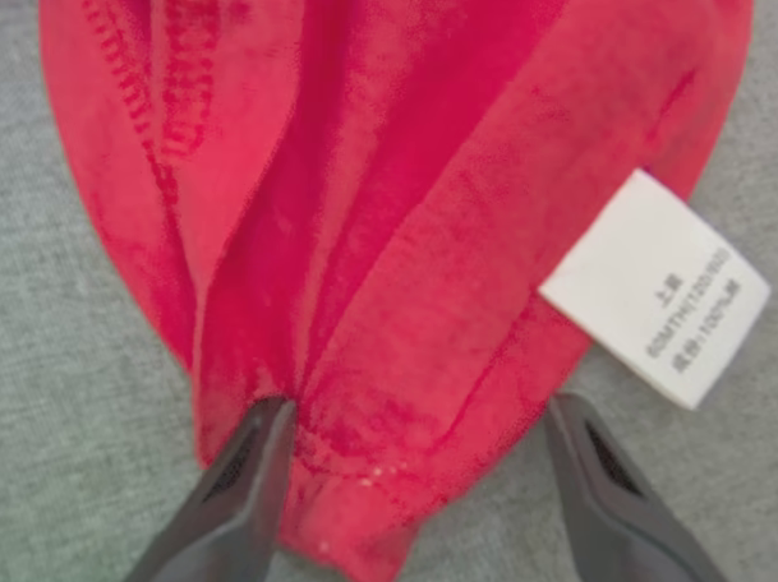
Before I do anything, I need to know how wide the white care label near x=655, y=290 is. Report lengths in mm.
36 mm

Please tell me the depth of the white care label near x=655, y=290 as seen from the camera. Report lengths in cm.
11.2 cm

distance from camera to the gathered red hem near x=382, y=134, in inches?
4.3 in

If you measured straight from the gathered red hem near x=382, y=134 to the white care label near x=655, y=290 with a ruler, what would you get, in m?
0.056 m

